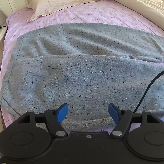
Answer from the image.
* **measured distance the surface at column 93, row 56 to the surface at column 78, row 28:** 166 millimetres
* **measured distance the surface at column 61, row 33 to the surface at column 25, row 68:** 174 millimetres
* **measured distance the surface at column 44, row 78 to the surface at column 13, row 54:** 203 millimetres
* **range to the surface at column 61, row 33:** 309 millimetres
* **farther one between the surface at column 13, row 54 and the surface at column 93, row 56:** The surface at column 13, row 54
